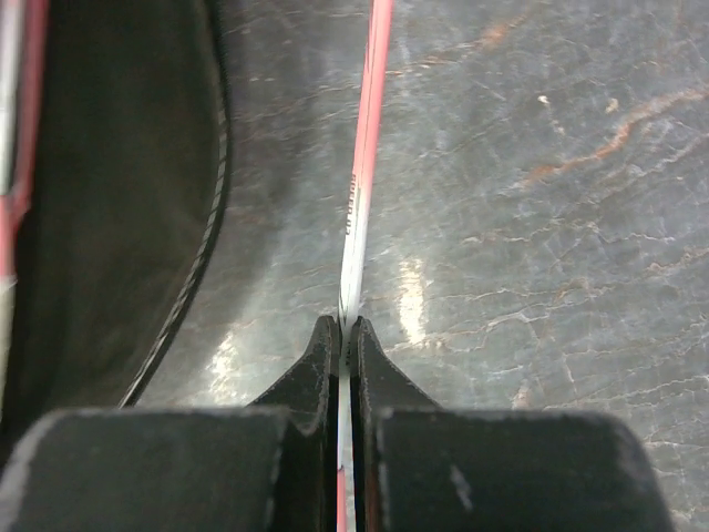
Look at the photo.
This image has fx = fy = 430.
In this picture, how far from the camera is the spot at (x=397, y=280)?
31.4 centimeters
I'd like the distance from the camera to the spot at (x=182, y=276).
31.1 centimeters
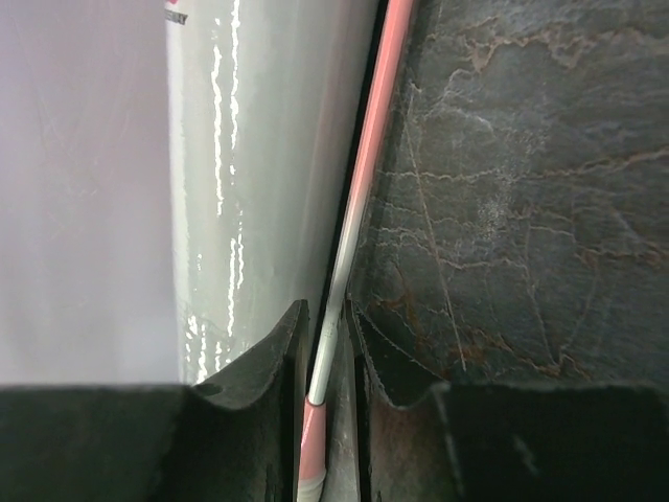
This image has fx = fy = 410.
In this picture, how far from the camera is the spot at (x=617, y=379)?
6.8 centimeters
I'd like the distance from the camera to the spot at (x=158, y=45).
52.1 centimeters
